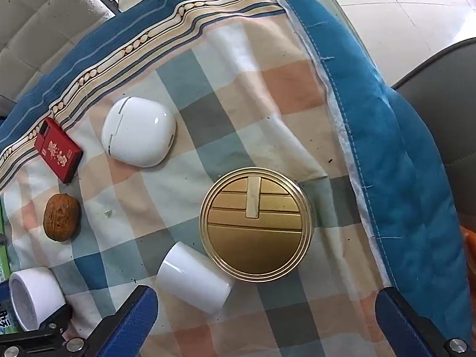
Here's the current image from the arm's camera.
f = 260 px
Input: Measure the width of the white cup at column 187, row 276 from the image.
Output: About 4.6 centimeters.
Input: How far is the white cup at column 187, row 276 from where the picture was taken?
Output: About 15.4 centimeters.
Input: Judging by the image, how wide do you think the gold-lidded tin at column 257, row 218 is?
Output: About 6.6 centimeters.
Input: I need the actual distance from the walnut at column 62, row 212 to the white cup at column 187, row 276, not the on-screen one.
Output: About 13.0 centimeters.
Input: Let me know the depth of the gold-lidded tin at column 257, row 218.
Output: About 14.8 centimeters.
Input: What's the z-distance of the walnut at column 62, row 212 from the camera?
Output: About 17.0 centimeters.
